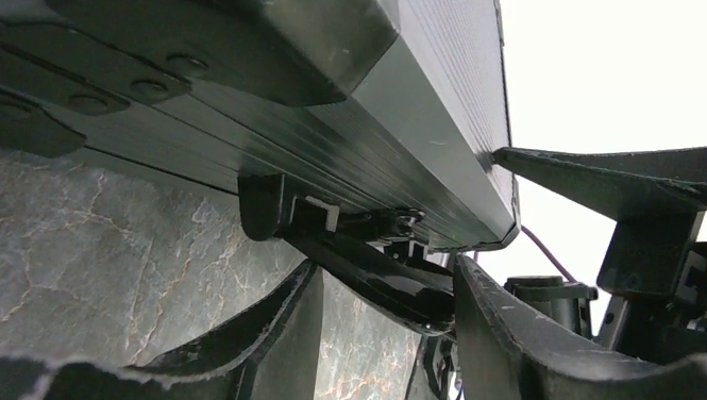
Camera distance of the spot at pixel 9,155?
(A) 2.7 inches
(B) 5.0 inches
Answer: (B) 5.0 inches
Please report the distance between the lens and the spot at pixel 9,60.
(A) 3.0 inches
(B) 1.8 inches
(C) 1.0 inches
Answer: (A) 3.0 inches
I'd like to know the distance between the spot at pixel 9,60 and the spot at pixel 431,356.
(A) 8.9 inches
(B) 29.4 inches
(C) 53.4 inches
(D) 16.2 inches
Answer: (D) 16.2 inches
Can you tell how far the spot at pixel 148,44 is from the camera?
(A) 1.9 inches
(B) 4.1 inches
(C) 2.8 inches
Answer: (C) 2.8 inches
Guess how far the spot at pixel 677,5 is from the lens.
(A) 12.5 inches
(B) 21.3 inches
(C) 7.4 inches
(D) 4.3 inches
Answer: (B) 21.3 inches
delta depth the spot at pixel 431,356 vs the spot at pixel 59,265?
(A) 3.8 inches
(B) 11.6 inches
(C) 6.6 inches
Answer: (B) 11.6 inches
